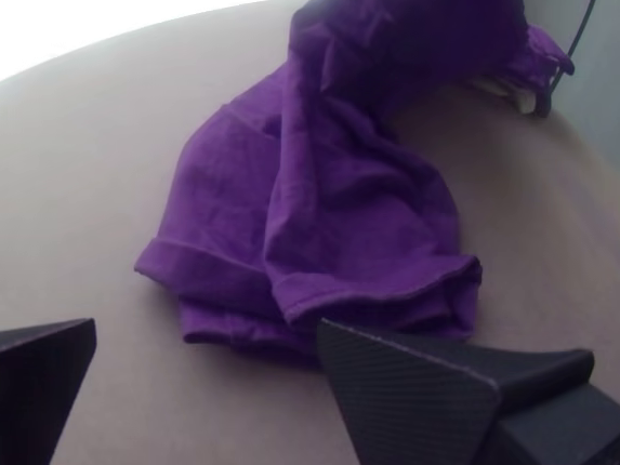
Is it more than 30 cm from the camera to pixel (264, 208)?

No

Please tell me whether the purple t-shirt at pixel (360, 217) or pixel (436, 148) is farther from the camera.

Pixel (436, 148)

Work out how far pixel (340, 75) is from the camera's viewpoint. A rough figure will do.

24 cm

If I'm looking through this camera, how far away is pixel (416, 105)? A rough figure will do.

39 cm

Is it the case that pixel (17, 77) is closer to the camera than pixel (45, 255)?

No

